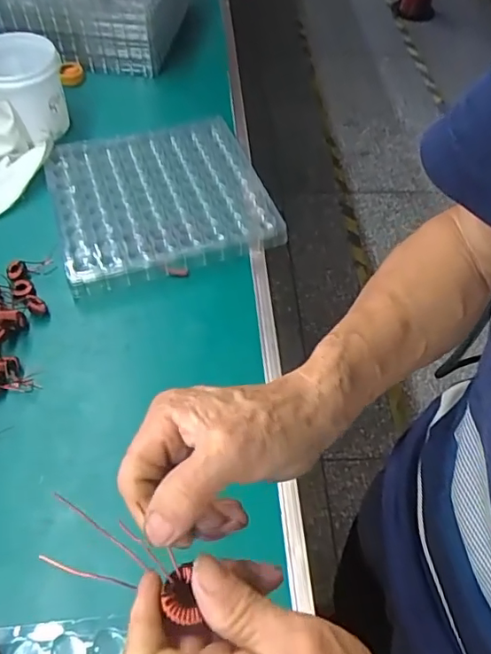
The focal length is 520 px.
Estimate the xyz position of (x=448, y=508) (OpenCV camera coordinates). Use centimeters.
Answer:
(14.3, 12.8, 36.6)

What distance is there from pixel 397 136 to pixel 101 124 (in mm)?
1426

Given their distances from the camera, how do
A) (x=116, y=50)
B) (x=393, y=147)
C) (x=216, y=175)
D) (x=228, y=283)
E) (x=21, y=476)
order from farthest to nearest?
(x=393, y=147)
(x=116, y=50)
(x=216, y=175)
(x=228, y=283)
(x=21, y=476)

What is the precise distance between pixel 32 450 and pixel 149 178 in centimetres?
40.8

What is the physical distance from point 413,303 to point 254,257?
0.368 meters

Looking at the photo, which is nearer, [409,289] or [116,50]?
[409,289]

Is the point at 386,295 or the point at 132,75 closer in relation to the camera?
the point at 386,295

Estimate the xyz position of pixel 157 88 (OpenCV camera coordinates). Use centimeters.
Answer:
(-17.1, -46.4, 100.8)

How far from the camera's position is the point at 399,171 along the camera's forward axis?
76.49 inches

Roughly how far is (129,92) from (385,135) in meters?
1.406

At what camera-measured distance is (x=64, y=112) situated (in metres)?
0.800

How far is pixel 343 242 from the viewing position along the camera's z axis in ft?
5.623

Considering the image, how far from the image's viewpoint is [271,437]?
25.3 cm

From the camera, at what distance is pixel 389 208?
1817mm

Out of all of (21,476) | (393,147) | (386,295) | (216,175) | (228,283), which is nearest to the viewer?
(386,295)

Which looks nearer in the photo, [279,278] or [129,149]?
[129,149]

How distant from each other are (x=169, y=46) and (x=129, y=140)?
1.146 ft

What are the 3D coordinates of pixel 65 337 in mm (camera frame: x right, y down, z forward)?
(-215, 12, 619)

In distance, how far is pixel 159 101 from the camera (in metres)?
1.050

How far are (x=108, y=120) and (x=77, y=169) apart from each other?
1.136ft

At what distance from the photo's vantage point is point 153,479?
0.258 meters

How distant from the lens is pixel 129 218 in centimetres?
70.8

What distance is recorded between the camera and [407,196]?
1.856 meters
